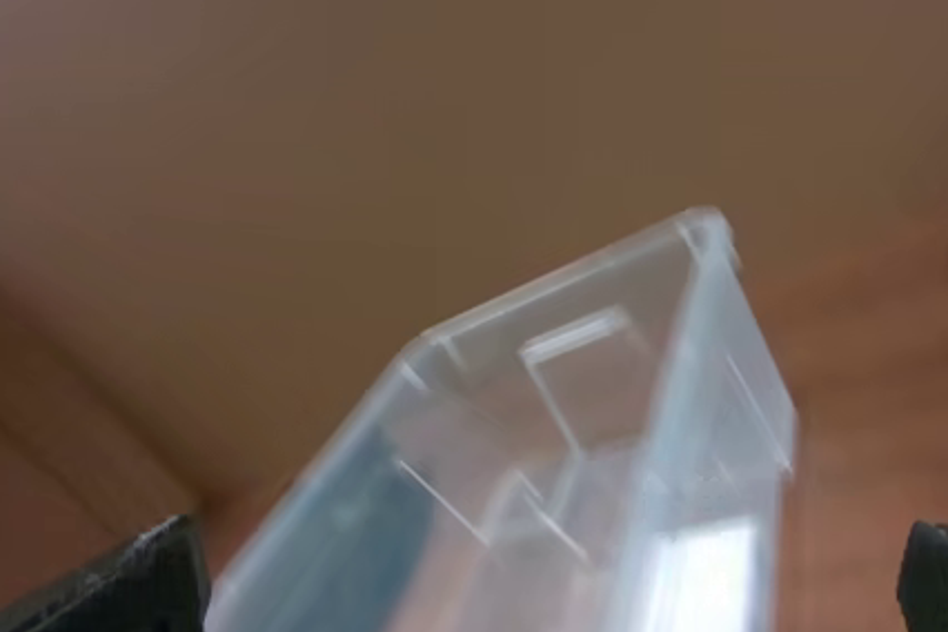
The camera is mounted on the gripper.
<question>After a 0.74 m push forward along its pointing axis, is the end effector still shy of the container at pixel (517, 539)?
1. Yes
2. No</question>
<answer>2. No</answer>
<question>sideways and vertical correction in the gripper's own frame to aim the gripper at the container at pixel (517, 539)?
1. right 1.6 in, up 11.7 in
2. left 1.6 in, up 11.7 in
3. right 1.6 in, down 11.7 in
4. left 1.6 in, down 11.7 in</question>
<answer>4. left 1.6 in, down 11.7 in</answer>
